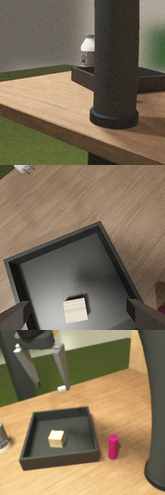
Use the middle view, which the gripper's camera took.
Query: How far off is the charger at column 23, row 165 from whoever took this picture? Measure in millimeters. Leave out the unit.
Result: 377
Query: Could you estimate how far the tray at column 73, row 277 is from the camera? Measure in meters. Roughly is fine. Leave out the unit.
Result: 0.30
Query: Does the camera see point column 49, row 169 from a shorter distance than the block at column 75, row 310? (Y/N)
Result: N
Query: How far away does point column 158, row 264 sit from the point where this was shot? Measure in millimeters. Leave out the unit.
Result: 317
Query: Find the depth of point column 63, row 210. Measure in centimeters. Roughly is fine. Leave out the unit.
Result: 36
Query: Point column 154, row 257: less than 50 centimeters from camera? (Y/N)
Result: Y
